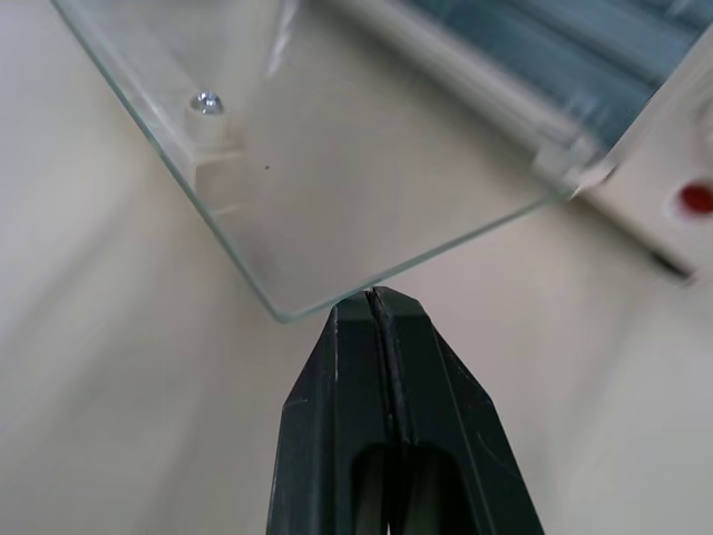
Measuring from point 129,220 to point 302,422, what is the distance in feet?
0.468

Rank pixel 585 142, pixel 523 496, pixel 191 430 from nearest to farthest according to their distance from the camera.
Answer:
pixel 523 496 → pixel 191 430 → pixel 585 142

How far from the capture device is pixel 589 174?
178 millimetres

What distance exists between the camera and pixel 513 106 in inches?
7.38

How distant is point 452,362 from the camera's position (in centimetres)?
6.8

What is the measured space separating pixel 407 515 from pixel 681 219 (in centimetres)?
16.7

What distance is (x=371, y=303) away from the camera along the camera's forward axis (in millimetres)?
84

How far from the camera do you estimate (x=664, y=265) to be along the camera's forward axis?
0.188 meters

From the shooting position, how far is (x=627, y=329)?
0.582 ft

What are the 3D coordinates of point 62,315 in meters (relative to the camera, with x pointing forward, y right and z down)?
(0.147, -0.097, 0.017)

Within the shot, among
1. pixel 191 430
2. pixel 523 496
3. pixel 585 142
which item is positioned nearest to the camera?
pixel 523 496

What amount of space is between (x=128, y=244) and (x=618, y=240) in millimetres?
208

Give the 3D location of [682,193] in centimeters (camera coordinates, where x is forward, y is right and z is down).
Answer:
(16.2, 12.4, -2.7)

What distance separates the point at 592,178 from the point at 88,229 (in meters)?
0.202

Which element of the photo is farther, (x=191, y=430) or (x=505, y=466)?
(x=191, y=430)

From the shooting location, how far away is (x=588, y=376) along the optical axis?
0.158 metres

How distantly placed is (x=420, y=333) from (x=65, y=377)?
0.391 feet

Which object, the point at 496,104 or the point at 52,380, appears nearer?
the point at 52,380

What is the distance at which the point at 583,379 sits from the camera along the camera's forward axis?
0.515ft

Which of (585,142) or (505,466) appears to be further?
(585,142)

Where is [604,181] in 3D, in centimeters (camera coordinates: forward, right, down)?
(17.9, 10.4, -3.5)

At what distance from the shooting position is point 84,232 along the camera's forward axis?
16.9 centimetres

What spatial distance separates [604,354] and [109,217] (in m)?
0.200
